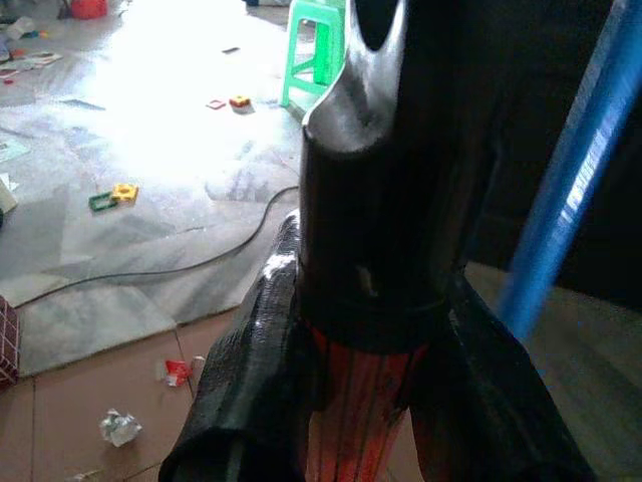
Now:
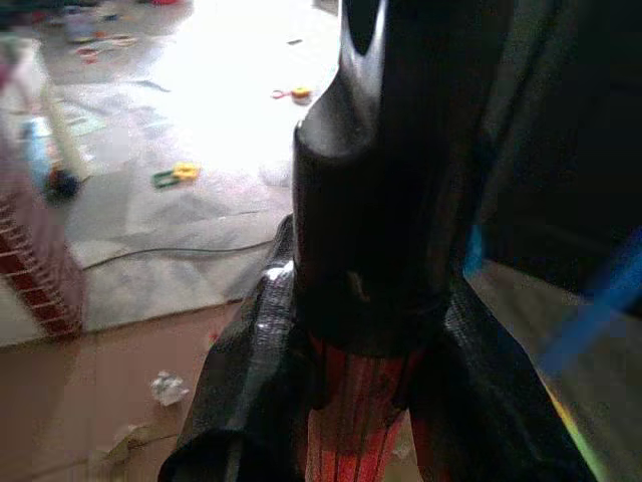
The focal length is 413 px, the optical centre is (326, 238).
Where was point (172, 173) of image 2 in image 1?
[110, 195]
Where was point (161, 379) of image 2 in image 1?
[110, 417]
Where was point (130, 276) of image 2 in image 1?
[69, 310]
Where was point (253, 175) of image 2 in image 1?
[196, 190]
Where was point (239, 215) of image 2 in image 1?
[184, 232]
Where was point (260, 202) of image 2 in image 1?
[205, 217]
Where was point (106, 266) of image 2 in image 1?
[41, 302]
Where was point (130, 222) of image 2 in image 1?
[66, 251]
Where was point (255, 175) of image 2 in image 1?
[198, 190]
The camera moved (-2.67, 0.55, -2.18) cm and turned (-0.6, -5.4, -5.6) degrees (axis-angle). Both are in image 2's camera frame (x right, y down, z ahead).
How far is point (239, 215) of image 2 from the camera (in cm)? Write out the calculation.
Match in image 1: (184, 232)
Lens distortion: small
Without the rotation = (184, 232) rotated by (0.6, 5.4, 5.6) degrees = (228, 216)
Shift in x = 228 - 239 = -11 px
Pixels from centre = 228 - 326 = -98 px
Depth = (focal length * move right - pixels from centre * move ahead) / shift = (413 * (-2.67) - (-98) * (-2.18)) / (-11) = (-1102.71 - 213.64) / (-11) = -1316.35 / (-11) = 119.7 cm
